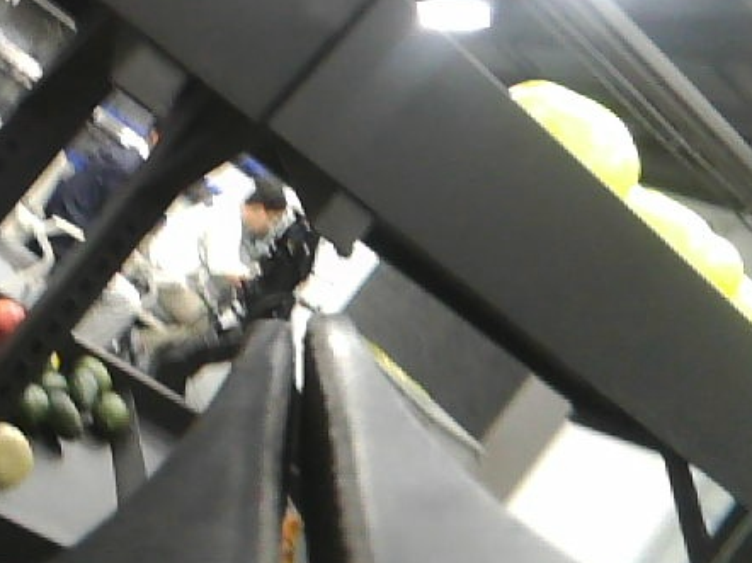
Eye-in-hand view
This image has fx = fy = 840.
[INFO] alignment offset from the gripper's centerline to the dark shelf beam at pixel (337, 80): right 2.6 centimetres; down 4.9 centimetres
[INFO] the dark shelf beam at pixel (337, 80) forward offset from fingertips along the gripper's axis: 32.3 centimetres
